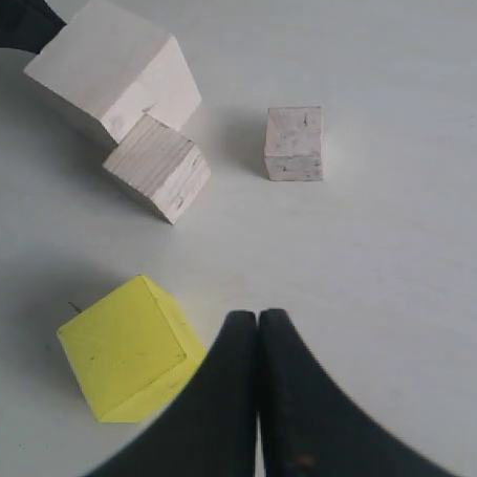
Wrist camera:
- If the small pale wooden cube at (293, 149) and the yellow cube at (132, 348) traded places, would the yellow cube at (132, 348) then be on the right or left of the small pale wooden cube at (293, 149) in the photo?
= right
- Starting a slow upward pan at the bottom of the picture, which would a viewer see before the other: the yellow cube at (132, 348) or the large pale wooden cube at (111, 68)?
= the yellow cube
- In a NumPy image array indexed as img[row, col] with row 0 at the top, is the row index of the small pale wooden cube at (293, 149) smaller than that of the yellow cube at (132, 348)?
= yes
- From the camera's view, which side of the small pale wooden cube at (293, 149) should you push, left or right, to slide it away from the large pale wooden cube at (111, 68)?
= left
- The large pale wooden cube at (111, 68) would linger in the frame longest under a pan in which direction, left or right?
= left
